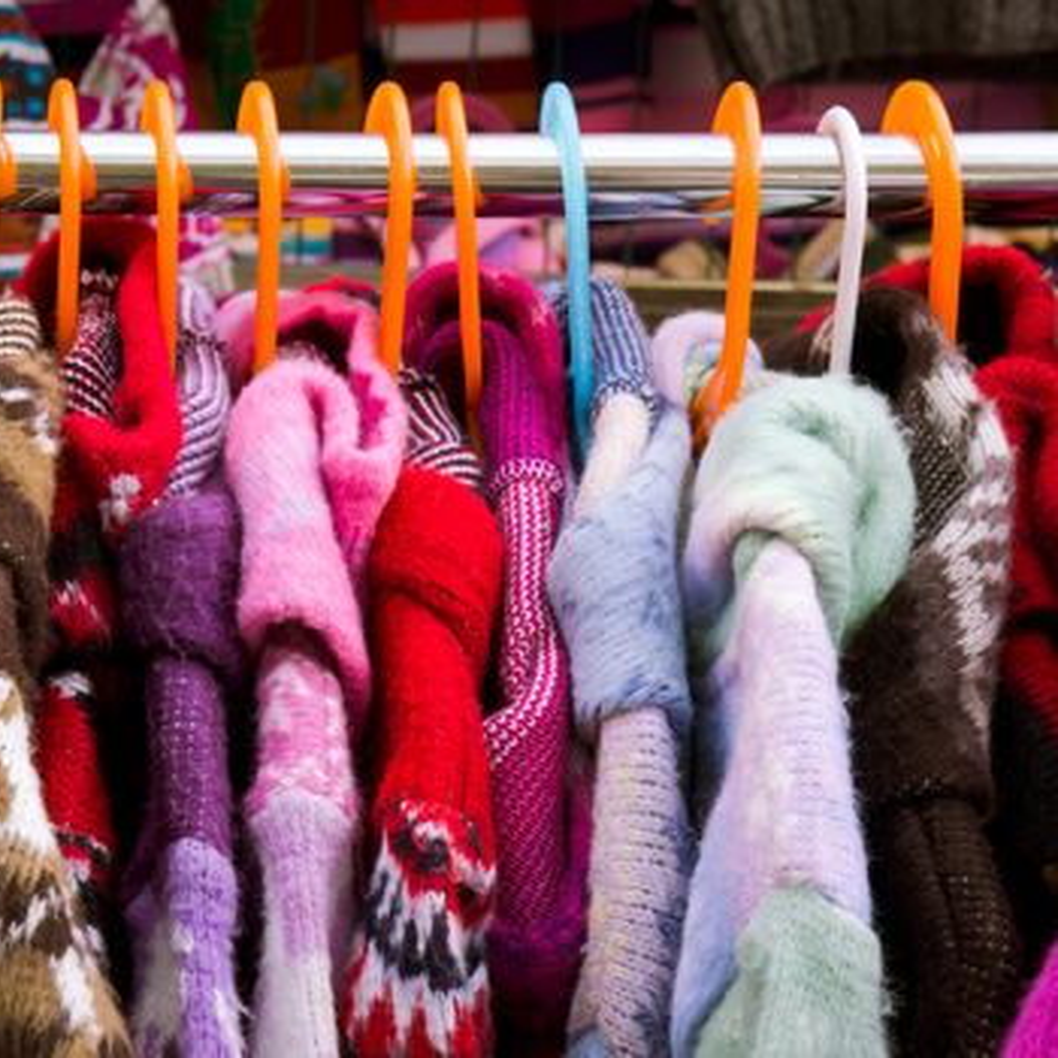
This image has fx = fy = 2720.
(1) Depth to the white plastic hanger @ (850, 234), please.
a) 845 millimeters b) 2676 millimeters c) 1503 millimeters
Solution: a)
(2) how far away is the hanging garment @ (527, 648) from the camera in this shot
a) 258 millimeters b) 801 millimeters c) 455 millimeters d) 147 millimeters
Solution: b)
